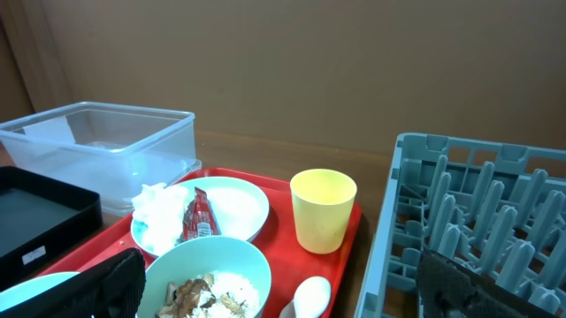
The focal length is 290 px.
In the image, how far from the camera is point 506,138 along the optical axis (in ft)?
1.717

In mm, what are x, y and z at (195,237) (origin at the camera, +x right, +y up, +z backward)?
(-100, -93, -336)

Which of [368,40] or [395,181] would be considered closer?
[395,181]

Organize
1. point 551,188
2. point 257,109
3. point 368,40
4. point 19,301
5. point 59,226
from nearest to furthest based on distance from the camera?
point 19,301 < point 59,226 < point 551,188 < point 368,40 < point 257,109

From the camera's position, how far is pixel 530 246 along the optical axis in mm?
227

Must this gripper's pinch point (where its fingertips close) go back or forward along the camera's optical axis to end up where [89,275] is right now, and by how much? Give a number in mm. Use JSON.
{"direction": "back", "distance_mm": 24}

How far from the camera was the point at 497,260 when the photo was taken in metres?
0.299

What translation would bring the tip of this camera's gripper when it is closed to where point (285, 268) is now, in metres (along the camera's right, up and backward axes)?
(0.006, -0.092, -0.235)

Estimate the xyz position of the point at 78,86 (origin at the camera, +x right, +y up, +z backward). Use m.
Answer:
(-0.612, 0.220, -0.861)

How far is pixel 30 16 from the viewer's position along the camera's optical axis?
77.3cm

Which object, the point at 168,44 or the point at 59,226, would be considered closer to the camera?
the point at 59,226

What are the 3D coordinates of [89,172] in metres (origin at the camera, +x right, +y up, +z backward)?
(-0.289, -0.022, -0.433)

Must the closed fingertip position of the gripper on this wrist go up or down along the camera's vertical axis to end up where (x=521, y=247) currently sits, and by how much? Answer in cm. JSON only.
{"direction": "down", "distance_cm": 3.8}

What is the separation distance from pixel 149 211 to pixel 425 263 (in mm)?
358

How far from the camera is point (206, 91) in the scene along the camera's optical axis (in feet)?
2.327

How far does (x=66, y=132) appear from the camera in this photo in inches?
23.94

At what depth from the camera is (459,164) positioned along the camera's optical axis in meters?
0.426

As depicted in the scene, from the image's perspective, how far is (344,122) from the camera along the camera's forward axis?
24.33 inches

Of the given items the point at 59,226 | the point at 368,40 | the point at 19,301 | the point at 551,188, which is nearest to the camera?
the point at 19,301

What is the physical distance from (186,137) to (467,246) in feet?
1.478

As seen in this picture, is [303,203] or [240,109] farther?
[240,109]

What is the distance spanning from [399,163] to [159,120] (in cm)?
45.1

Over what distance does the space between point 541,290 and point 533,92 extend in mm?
432

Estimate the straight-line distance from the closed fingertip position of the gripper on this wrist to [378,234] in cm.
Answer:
16.3

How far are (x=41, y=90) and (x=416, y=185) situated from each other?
1005mm

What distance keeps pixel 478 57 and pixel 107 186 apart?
0.645m

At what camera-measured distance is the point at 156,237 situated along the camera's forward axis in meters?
0.353
